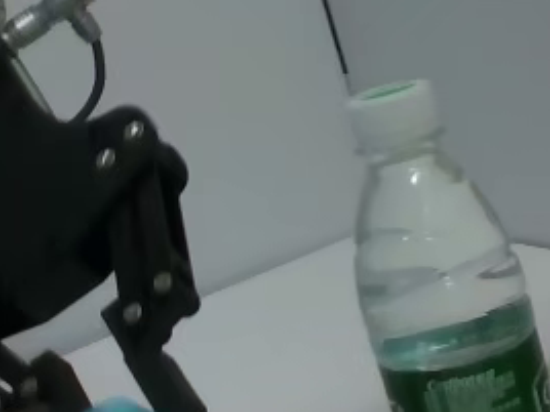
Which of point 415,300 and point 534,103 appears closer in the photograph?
point 415,300

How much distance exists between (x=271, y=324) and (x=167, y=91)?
0.20 metres

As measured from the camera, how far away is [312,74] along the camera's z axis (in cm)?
94.2

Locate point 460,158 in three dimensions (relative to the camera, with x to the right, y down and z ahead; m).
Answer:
(0.127, -0.033, 0.856)

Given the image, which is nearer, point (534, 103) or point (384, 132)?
point (384, 132)

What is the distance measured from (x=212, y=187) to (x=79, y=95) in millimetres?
123

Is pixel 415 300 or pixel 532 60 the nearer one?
pixel 415 300

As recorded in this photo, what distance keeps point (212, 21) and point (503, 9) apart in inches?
9.35

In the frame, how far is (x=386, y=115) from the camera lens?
0.43 meters

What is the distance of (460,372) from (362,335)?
31.2 centimetres

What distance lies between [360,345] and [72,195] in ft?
1.33

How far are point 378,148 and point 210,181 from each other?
1.608ft

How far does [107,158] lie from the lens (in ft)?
1.12

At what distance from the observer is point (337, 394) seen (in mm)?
667

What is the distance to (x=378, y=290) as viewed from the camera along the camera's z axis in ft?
1.45

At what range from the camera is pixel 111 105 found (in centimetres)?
87.8

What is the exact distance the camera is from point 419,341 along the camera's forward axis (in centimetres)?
43.8

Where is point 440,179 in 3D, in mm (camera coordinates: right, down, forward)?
(58, -9, 437)

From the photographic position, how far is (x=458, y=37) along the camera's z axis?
0.81m

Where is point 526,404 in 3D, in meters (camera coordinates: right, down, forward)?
(0.087, 0.069, 0.442)

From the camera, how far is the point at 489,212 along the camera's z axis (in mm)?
447
